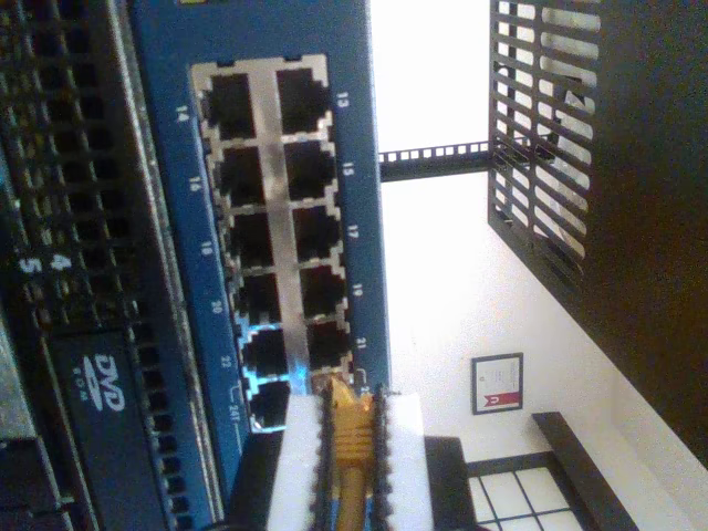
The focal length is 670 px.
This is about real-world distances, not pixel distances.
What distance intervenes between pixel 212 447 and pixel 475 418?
4.859 m

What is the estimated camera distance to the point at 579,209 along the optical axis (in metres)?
0.410

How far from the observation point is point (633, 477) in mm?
4303

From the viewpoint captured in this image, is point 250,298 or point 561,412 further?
point 561,412

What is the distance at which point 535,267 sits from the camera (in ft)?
1.634

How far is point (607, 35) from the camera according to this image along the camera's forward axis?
0.350 metres

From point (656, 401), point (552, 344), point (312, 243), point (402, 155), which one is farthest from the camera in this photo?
point (552, 344)

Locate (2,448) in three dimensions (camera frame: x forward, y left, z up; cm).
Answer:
(14.0, 7.4, -3.8)

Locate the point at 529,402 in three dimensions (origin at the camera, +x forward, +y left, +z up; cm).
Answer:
(480.7, -118.8, -98.9)

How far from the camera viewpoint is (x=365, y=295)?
15.2 cm

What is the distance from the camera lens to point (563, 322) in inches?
177.59

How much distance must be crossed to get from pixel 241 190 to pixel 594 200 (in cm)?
29.4

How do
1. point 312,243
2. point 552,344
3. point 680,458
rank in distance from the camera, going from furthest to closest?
point 552,344
point 680,458
point 312,243

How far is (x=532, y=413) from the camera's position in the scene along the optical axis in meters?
4.870

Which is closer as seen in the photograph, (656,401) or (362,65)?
(362,65)

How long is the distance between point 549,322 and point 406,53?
353.1cm

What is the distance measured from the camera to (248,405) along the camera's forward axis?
16.0 centimetres

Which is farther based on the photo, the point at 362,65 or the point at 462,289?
the point at 462,289

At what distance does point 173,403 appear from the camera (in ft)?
0.473

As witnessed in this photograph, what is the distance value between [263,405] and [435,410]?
4716 mm

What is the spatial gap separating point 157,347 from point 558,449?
488.8 cm

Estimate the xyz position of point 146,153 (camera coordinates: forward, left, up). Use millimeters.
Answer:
(125, 40, 20)

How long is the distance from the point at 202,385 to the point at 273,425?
21 millimetres
